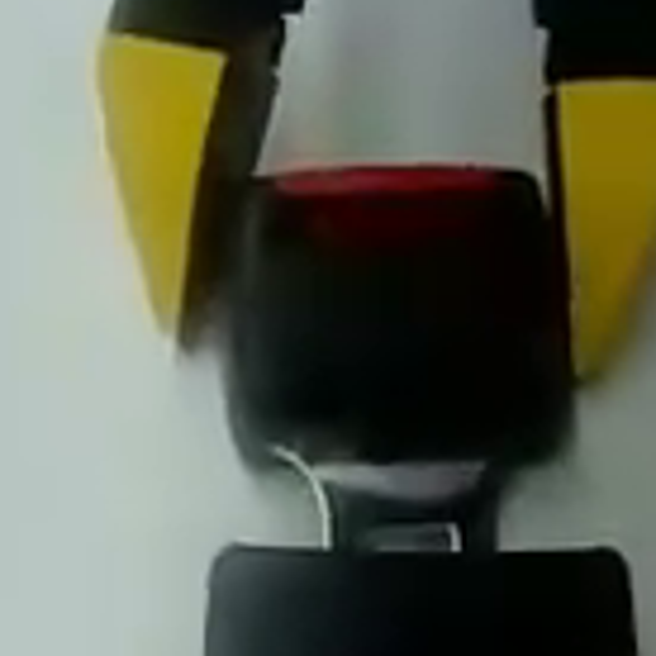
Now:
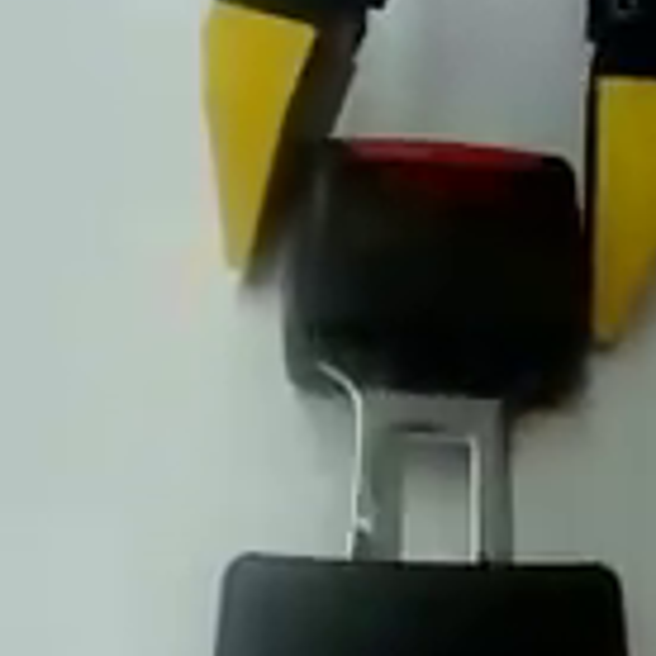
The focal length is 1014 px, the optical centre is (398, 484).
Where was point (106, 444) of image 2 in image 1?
[68, 471]
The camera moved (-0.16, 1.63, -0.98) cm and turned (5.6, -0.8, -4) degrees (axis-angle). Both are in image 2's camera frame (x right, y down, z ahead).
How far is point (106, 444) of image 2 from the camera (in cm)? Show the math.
Same point in image 1: (68, 471)
Lens distortion: too large to triangulate
Depth ≈ 16.7 cm
